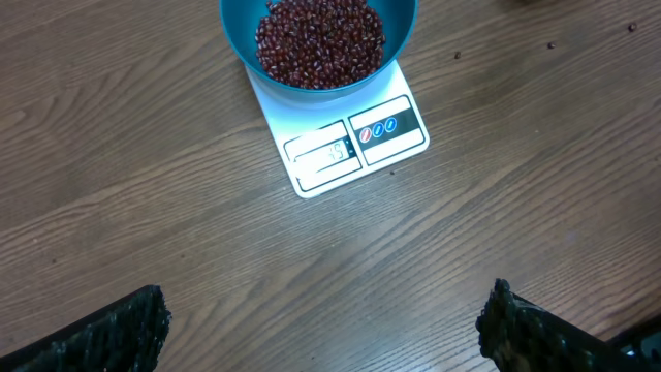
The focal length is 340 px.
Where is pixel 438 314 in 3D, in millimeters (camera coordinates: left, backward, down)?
(-112, -349, 133)

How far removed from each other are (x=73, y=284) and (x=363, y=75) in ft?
1.214

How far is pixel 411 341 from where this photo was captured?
34.6cm

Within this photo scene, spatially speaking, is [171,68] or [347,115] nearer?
[347,115]

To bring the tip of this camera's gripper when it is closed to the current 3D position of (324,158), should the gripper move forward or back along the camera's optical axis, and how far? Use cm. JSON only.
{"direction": "forward", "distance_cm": 25.6}

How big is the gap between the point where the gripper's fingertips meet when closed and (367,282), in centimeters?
26.9

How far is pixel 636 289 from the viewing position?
0.352 m

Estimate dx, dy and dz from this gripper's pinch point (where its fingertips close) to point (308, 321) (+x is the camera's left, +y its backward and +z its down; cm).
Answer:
(2.3, -25.3, 10.6)

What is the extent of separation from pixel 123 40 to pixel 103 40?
23 millimetres

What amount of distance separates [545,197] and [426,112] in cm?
16.1

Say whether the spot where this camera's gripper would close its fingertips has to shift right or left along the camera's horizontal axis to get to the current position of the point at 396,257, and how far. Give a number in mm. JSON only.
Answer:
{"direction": "right", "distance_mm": 69}

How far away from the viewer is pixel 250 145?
0.371 metres

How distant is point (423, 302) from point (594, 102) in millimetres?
298

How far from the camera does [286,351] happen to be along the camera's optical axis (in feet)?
1.129

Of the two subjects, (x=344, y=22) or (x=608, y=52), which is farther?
(x=608, y=52)

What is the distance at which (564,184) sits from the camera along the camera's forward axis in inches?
14.42

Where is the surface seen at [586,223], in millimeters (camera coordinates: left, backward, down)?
(-277, -361, 40)

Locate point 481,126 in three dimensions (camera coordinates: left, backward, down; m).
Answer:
(-0.168, -0.374, -0.068)

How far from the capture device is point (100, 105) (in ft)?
1.236

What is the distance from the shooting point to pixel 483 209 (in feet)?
1.190

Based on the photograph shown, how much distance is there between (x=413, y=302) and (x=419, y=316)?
0.016 m

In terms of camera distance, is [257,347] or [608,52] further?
[608,52]

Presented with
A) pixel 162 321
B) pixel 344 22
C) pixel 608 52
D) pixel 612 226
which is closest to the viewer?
pixel 162 321

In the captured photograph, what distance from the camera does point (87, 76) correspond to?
0.381 m

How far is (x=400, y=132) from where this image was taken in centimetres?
35.5

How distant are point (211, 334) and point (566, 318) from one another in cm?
37.2

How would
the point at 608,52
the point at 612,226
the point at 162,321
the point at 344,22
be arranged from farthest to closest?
the point at 608,52 > the point at 612,226 > the point at 344,22 > the point at 162,321
